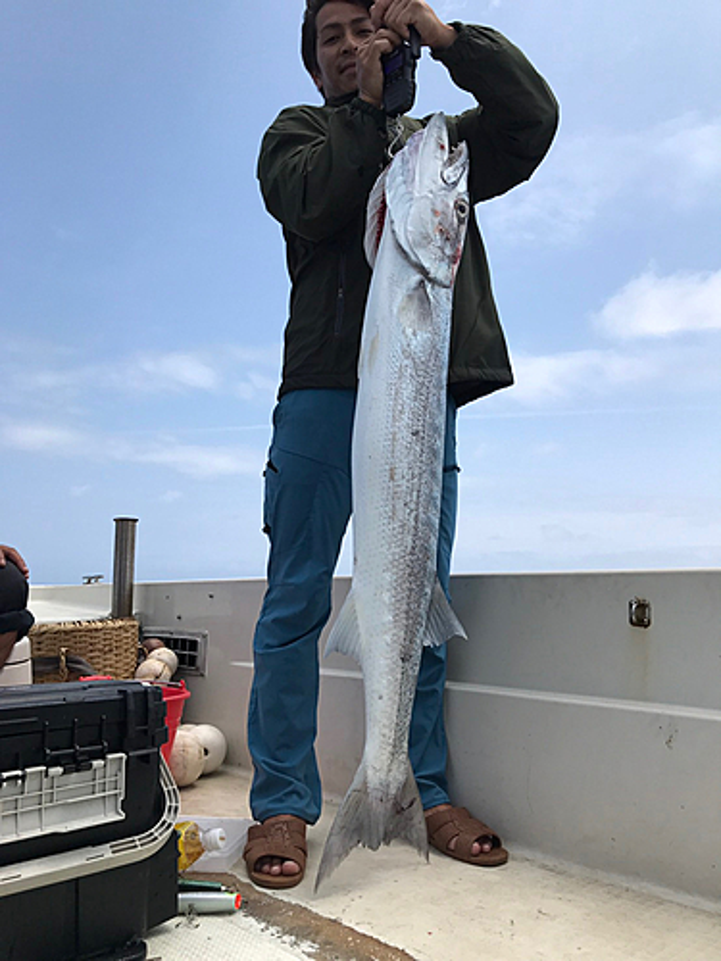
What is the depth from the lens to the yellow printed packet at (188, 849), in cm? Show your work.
Edge pixels: (184, 821), (187, 869)
Real size parallel to the image plane ~ 12.7 cm
Size in the image = sqrt((187 - 184)**2 + (869 - 821)**2) = 48 px
Focal length ~ 810 px
Distance = focal length * real size / size in the image = 810 * 12.7 / 48 = 214.3 cm
